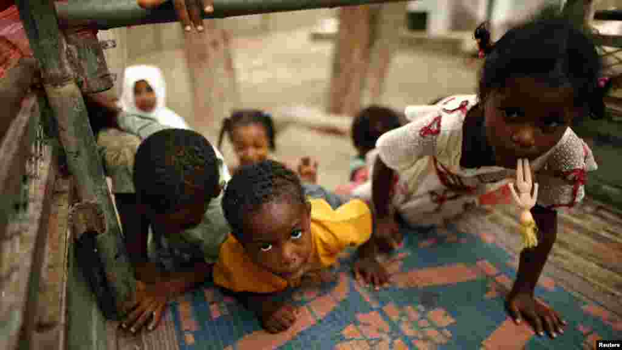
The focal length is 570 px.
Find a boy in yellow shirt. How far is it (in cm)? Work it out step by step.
Pixel: (287, 240)
Edges: (221, 246), (373, 240)
Apparent size = sqrt((373 - 221)^2 + (246 - 240)^2) = 152 px
Physical size ≈ 29.0 cm
Depth = focal length * physical size / apparent size = 570 * 29.0 / 152 = 108.8 cm
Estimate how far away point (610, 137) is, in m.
1.289
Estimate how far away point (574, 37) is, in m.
0.901
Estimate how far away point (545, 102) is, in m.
0.880
